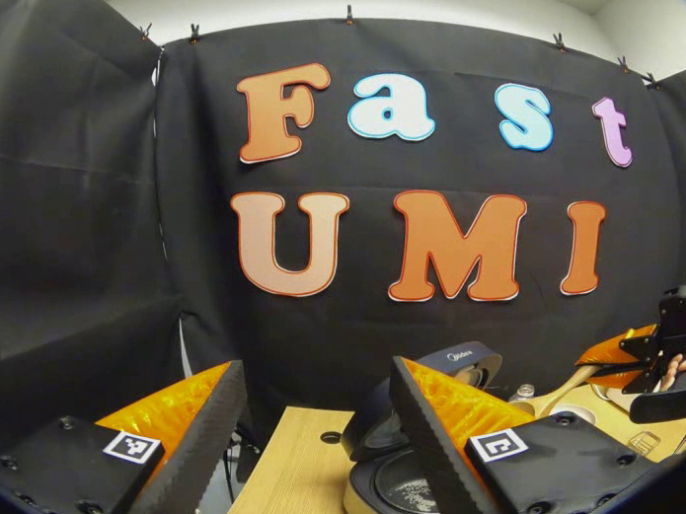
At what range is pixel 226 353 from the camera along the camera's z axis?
0.949 m

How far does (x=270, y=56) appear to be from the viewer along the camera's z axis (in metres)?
0.763

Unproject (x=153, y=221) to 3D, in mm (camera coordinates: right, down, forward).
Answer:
(-562, -111, 812)

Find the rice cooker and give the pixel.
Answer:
(405,492)

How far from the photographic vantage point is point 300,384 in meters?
0.893

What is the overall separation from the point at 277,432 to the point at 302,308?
396mm

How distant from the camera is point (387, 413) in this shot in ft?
0.994

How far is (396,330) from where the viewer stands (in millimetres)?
798

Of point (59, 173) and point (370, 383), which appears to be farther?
point (370, 383)

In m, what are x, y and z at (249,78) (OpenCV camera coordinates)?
(-0.271, -0.606, 0.773)

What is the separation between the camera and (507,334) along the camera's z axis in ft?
2.498

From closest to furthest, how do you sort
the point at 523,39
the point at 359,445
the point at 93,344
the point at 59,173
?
the point at 359,445 < the point at 59,173 < the point at 93,344 < the point at 523,39

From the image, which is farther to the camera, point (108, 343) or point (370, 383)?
point (370, 383)

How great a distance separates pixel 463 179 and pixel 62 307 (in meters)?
0.982

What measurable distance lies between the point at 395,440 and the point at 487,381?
0.533ft

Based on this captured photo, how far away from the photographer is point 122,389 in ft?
1.890

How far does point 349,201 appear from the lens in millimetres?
777

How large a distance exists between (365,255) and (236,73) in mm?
737
